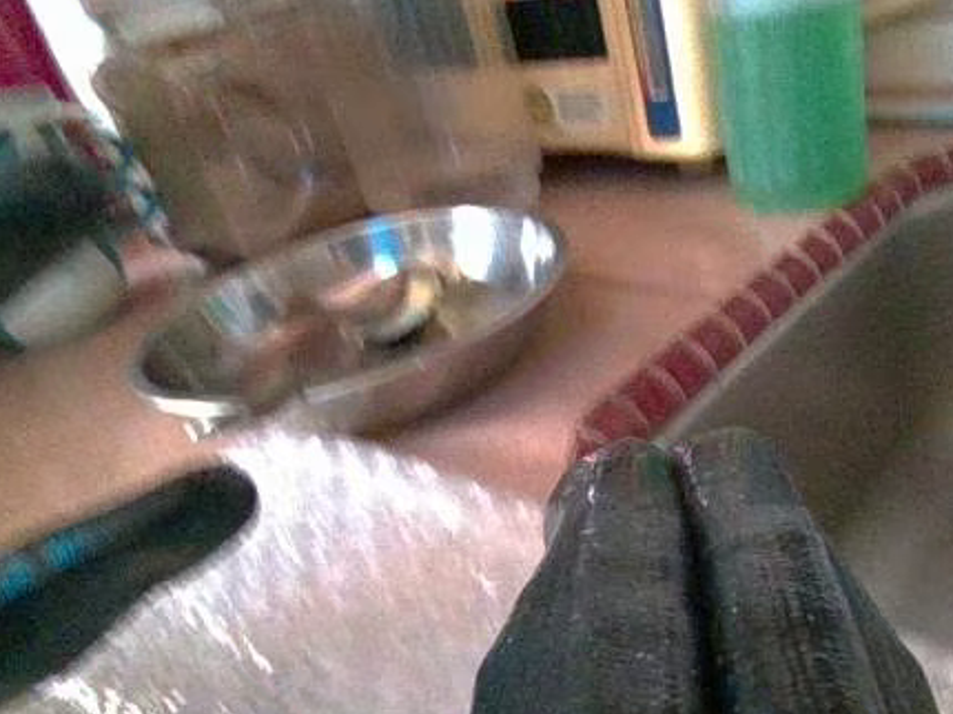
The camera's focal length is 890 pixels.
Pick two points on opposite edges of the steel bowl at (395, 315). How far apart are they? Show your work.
True size ≈ 14.8 cm
Edges: (159, 407), (566, 249)
Apparent size = √((566 − 159)² + (407 − 249)²) = 437 px
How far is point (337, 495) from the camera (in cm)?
23.8
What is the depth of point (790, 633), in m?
0.06
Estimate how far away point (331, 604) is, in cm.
19.9
